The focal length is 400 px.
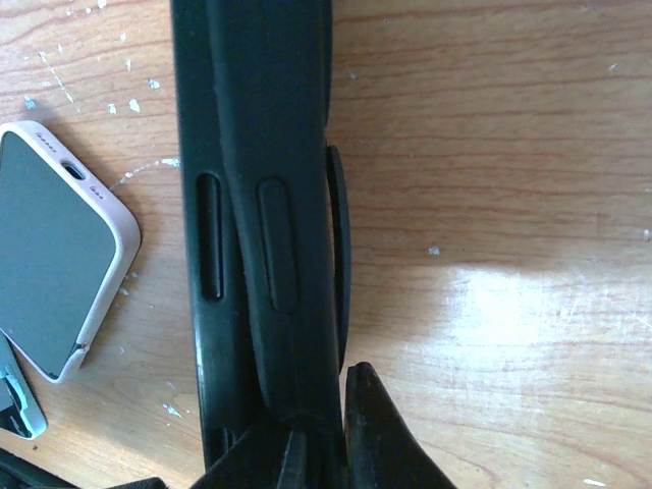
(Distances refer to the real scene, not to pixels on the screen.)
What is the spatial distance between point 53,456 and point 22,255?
224mm

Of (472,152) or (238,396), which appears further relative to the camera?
(472,152)

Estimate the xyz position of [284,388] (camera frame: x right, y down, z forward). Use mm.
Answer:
(-6, 22, 61)

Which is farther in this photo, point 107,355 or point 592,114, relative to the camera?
point 107,355

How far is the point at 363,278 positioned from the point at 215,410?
70mm

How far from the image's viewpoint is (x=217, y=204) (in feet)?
0.201

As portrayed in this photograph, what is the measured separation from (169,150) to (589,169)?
0.131 metres

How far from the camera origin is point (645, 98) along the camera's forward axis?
0.082 m

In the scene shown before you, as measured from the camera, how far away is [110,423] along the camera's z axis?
9.98 inches

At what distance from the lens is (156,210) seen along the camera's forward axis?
160mm

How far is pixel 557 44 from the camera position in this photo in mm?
85

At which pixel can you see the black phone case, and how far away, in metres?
(260,112), 0.050 metres

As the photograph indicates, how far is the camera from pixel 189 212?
0.062 meters

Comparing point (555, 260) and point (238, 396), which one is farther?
point (555, 260)

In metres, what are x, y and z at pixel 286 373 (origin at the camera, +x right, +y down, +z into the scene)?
(-0.006, 0.020, 0.060)

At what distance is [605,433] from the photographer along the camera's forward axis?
0.112 meters

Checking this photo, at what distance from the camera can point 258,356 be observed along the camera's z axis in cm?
6.0

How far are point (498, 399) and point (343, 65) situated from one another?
4.31 inches
